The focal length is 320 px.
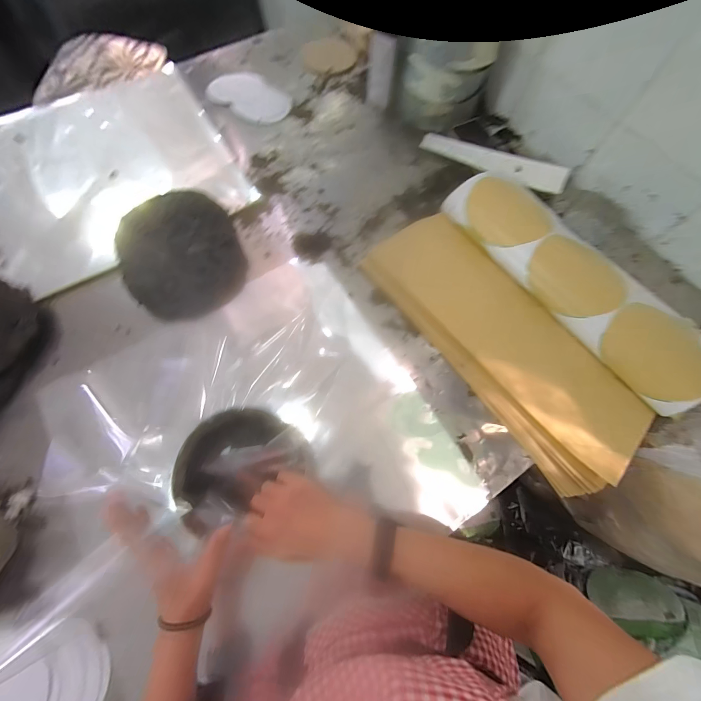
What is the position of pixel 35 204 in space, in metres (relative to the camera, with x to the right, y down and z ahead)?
(-0.609, -0.282, 0.619)

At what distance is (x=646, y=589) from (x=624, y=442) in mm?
497

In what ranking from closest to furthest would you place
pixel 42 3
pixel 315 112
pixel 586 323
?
pixel 586 323 → pixel 315 112 → pixel 42 3

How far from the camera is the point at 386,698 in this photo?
0.208 meters

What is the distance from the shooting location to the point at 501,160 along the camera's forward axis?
673 mm

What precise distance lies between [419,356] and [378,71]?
639mm

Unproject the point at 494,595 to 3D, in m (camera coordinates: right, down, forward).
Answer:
(0.136, 0.232, 0.303)

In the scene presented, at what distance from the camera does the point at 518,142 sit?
72.3 cm

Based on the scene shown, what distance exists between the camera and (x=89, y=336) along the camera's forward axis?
522mm

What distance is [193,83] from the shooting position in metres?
0.741

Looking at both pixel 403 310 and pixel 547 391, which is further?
pixel 403 310

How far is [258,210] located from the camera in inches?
24.24

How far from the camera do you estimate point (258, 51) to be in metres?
0.808

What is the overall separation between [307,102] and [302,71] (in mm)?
104

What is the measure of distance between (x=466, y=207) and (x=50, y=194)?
0.803 meters

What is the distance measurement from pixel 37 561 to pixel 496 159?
3.315ft

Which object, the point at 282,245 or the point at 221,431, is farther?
the point at 282,245

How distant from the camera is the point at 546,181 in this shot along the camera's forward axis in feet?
2.158

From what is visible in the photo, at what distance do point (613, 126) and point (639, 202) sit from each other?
14.5 centimetres

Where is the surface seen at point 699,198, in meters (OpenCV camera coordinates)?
(0.577, -0.252, 0.529)

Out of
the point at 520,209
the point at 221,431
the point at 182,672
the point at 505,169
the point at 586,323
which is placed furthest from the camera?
the point at 505,169

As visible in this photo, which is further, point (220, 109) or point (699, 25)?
point (220, 109)

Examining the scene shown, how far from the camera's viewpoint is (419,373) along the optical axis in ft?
1.662
